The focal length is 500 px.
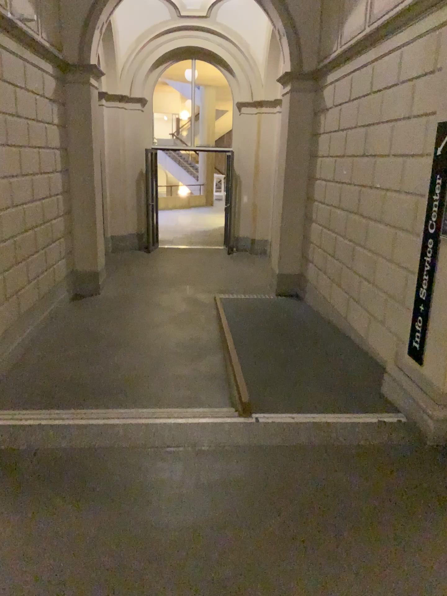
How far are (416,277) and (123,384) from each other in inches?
104

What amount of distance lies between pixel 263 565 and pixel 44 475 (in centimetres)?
120

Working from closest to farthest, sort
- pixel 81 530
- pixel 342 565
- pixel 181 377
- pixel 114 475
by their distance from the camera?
pixel 342 565
pixel 81 530
pixel 114 475
pixel 181 377

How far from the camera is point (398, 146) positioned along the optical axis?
394 cm

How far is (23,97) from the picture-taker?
4.82 m

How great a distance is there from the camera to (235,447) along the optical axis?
280 cm

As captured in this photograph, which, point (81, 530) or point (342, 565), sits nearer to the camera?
point (342, 565)

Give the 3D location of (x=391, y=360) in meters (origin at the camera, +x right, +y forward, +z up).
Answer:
(1.28, 3.76, -0.53)

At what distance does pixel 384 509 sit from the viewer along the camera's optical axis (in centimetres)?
233

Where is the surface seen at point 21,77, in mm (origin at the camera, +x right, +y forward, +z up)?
(-1933, 4758, 2057)

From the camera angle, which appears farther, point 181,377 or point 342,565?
point 181,377

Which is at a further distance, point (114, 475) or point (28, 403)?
point (28, 403)

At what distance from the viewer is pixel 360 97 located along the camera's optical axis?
4.85 metres

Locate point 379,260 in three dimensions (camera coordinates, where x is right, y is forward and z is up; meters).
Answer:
(1.34, 4.25, 0.26)

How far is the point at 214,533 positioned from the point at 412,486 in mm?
1052

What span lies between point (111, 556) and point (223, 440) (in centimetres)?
99

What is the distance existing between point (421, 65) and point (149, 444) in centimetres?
320

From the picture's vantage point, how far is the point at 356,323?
478 cm

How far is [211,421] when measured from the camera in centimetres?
306

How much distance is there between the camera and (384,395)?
3492 millimetres

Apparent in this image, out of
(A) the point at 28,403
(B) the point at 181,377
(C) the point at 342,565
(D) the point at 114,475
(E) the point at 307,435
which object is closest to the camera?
(C) the point at 342,565

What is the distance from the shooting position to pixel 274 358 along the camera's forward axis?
4.28 metres

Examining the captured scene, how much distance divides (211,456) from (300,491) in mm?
523
